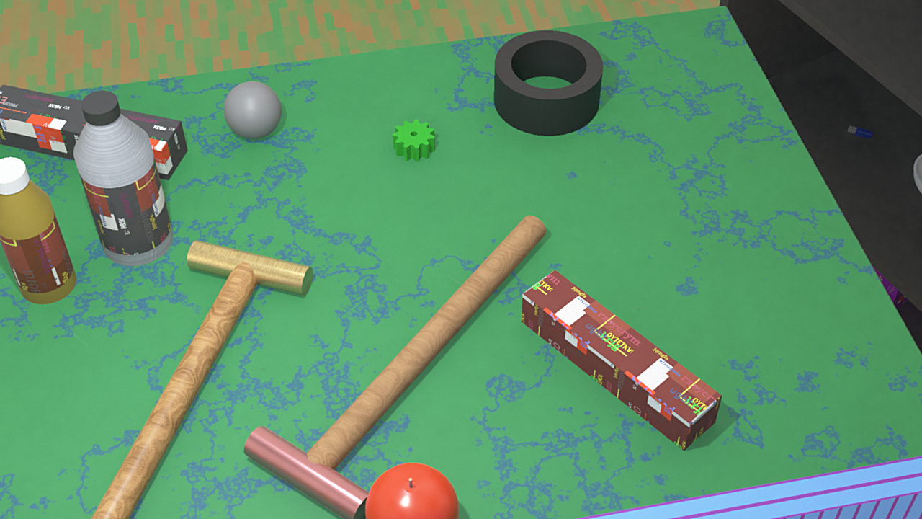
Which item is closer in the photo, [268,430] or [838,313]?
[268,430]

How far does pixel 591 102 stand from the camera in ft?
4.141

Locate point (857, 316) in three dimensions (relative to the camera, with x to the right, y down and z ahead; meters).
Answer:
(0.348, 0.050, 1.113)

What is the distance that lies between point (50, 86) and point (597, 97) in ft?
5.369

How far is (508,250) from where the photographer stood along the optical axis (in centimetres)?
113.2

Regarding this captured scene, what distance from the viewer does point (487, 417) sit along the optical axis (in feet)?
3.419

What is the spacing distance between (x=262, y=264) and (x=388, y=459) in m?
0.222

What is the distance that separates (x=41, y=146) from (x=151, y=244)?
0.637ft

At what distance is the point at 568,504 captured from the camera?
98.7cm

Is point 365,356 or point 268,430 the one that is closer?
point 268,430

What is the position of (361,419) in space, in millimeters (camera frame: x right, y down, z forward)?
(-79, 127, 1013)

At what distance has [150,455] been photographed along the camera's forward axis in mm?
991

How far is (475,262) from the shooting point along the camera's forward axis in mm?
1156

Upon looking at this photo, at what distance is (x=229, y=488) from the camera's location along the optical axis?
0.998 meters

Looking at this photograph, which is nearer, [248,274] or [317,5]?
[248,274]

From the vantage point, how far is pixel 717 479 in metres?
1.002

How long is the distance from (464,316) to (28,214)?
14.73 inches
